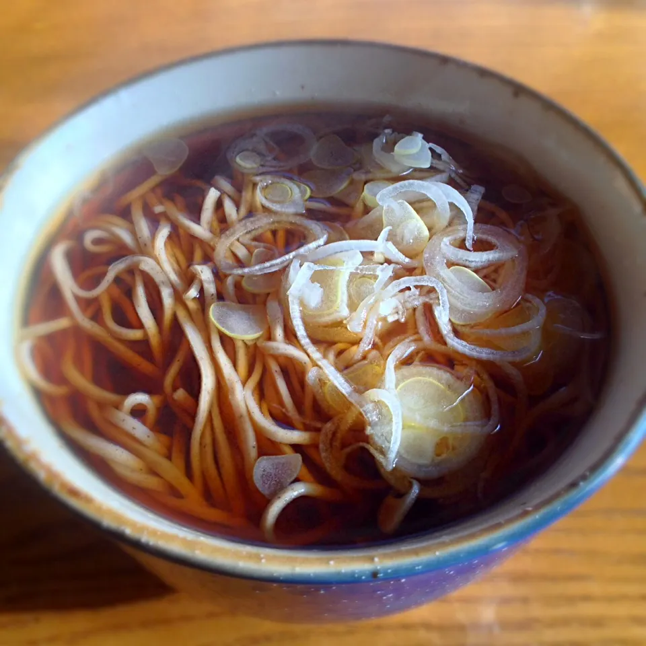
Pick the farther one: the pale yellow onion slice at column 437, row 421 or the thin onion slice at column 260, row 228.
thin onion slice

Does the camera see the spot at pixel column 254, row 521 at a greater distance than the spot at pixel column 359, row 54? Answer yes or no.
no

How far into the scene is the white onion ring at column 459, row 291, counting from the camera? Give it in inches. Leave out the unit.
8.0

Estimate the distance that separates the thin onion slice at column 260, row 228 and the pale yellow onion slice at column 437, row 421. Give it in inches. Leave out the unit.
2.6

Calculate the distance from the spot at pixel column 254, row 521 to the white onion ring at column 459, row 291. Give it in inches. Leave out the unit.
2.6

